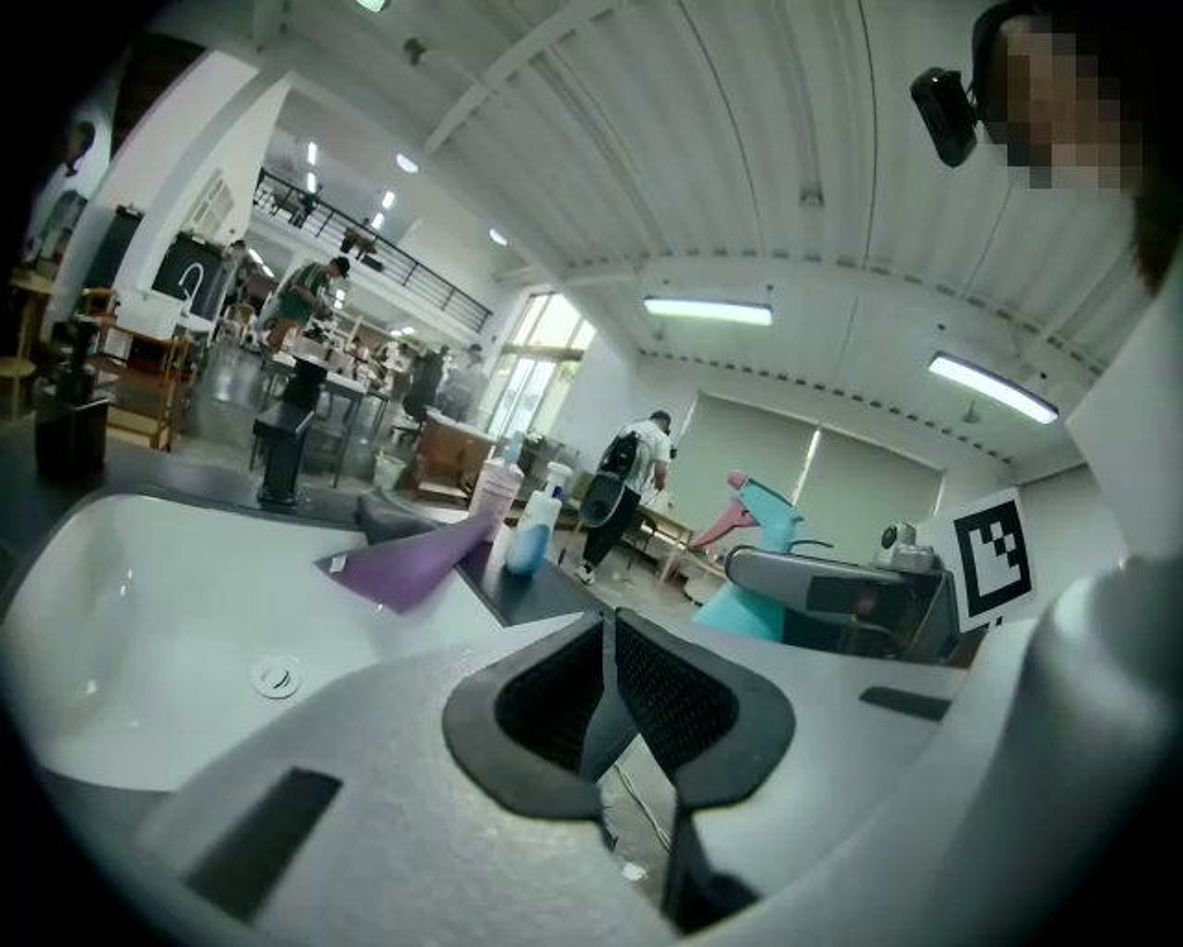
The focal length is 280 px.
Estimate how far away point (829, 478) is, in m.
2.807
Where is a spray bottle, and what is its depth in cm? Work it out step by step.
Location: (536, 528)
Edges: (519, 573), (560, 464)
Size in the image = √((560 - 519)² + (573 - 464)²) = 116 px
Real size ≈ 16.7 cm
Distance = focal length × real size / size in the image = 280 × 16.7 / 116 = 40.3 cm
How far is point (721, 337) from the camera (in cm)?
292.0
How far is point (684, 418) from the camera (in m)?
3.733
